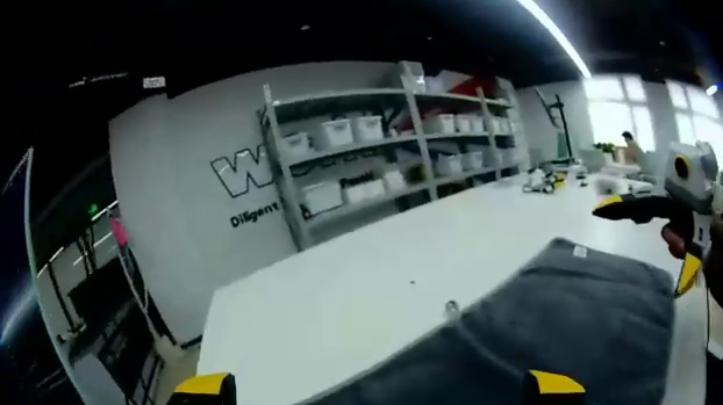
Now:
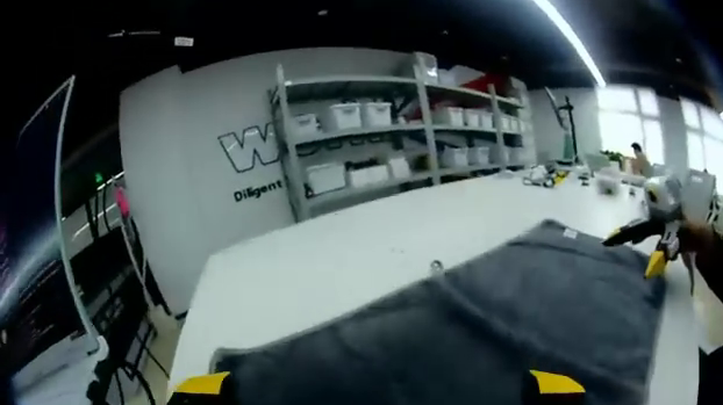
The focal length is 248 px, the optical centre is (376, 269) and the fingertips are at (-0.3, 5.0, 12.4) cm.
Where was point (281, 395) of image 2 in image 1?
out of view
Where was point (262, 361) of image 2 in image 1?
out of view
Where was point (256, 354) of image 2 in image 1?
out of view
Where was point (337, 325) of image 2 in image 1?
[360, 385]
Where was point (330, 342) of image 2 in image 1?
out of view
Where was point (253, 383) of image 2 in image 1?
out of view
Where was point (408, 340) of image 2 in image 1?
[433, 400]
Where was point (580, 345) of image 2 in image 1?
[597, 383]
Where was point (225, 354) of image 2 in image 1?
out of view
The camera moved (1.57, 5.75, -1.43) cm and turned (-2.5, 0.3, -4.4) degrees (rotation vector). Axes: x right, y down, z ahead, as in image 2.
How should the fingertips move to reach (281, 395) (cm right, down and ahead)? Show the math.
Same point in image 1: out of view, so can't triangulate
Depth by eye: about 20.3 cm
Right of the camera: about -9.0 cm
Down from the camera: about 12.1 cm
From the fingertips = (right, down, depth) - fingertips = (-9.0, 12.1, 20.3) - (-0.3, 5.0, 12.4) = (-8.7, 7.1, 7.9) cm
Between the fingers? no
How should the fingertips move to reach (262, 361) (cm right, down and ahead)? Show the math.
Same point in image 1: out of view, so can't triangulate
Depth by eye: about 24.7 cm
Right of the camera: about -13.0 cm
Down from the camera: about 10.6 cm
From the fingertips = (right, down, depth) - fingertips = (-13.0, 10.6, 24.7) - (-0.3, 5.0, 12.4) = (-12.7, 5.6, 12.3) cm
Between the fingers? no
